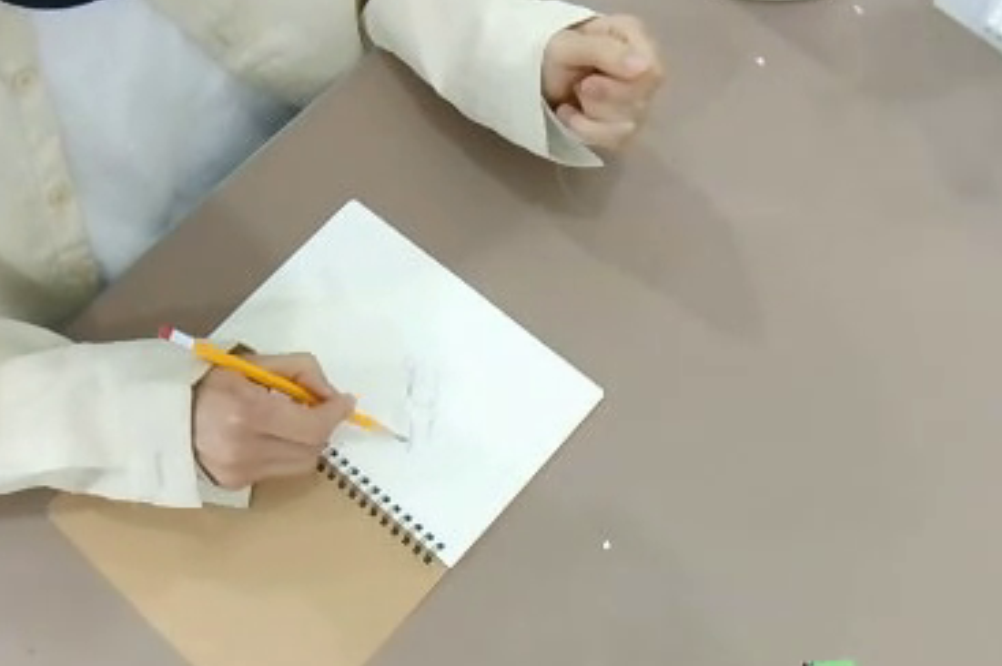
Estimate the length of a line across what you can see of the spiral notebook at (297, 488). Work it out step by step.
Actual span ≈ 27.8 cm
Opposite edges: (164, 634), (477, 294)
Span in pixels = sqrt((477 - 164)^2 + (634 - 294)^2) = 462 px
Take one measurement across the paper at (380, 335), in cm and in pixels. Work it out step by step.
Actual span ≈ 20.5 cm
Opposite edges: (298, 253), (526, 481)
Span in pixels = sqrt((526 - 298)^2 + (481 - 253)^2) = 322 px
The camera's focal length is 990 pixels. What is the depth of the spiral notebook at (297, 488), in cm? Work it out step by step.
Distance from the camera = focal length * actual span / span in pixels = 990 * 27.8 / 462 = 59.6 cm
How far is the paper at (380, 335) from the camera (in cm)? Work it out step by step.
Distance from the camera = focal length * actual span / span in pixels = 990 * 20.5 / 322 = 63.0 cm
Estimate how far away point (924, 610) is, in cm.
53.4
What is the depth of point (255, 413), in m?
0.514
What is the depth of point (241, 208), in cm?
63.6
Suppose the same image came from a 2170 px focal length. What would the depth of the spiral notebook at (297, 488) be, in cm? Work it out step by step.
Distance from the camera = focal length * actual span / span in pixels = 2170 * 27.8 / 462 = 130.6 cm
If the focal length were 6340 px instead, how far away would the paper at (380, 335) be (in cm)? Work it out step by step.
Distance from the camera = focal length * actual span / span in pixels = 6340 * 20.5 / 322 = 403.6 cm
